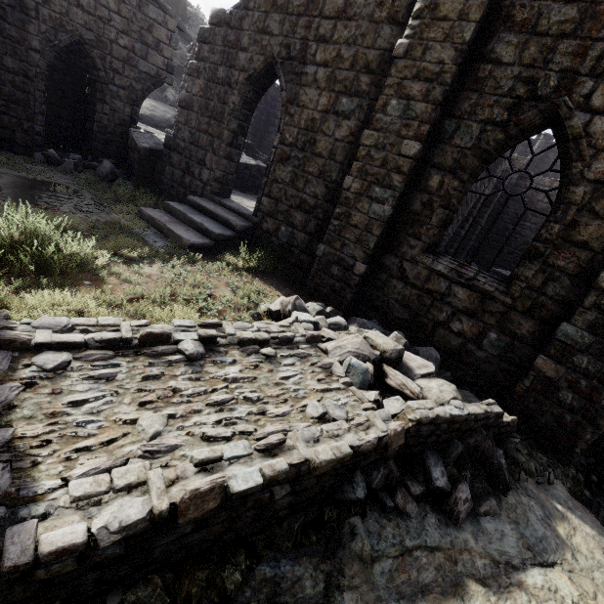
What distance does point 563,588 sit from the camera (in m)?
3.38

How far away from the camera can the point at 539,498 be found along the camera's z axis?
4571mm

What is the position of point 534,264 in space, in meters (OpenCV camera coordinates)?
(4.23, -0.69, 5.77)

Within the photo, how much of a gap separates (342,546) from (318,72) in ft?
30.3

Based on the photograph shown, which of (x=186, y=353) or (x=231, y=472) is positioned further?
(x=186, y=353)

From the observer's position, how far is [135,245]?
6.74 metres

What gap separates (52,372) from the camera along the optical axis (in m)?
2.50

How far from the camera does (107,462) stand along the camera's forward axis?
1977 millimetres

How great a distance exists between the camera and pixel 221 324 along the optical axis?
3808 mm

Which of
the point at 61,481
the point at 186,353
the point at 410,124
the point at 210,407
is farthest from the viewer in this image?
the point at 410,124

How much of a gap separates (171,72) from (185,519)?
15379mm

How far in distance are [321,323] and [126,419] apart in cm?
365

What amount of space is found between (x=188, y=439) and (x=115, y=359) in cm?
105

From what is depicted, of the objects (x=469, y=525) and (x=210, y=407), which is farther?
(x=469, y=525)

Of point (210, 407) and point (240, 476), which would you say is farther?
point (210, 407)

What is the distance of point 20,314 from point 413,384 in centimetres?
509

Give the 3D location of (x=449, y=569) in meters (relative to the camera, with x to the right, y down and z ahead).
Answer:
(1.48, 2.69, 3.15)

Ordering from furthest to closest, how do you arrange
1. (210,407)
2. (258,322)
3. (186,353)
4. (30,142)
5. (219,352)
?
(30,142) > (258,322) > (219,352) > (186,353) > (210,407)

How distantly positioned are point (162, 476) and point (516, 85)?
774 cm

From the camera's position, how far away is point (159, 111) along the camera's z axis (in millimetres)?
19757

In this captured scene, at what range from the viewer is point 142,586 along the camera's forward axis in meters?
2.09

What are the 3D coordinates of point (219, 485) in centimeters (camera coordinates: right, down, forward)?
(-55, 122, 207)

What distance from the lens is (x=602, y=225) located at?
17.1 feet
